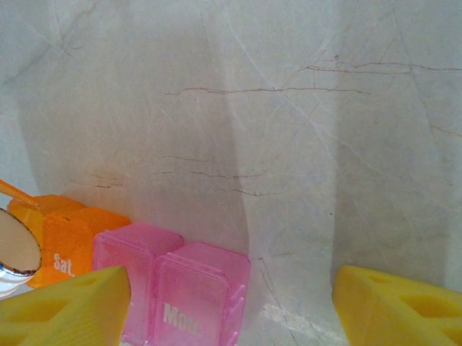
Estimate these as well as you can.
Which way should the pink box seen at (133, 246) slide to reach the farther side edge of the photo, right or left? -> right
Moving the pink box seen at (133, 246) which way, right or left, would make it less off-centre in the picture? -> right
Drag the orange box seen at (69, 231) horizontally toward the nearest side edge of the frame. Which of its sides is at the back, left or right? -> right
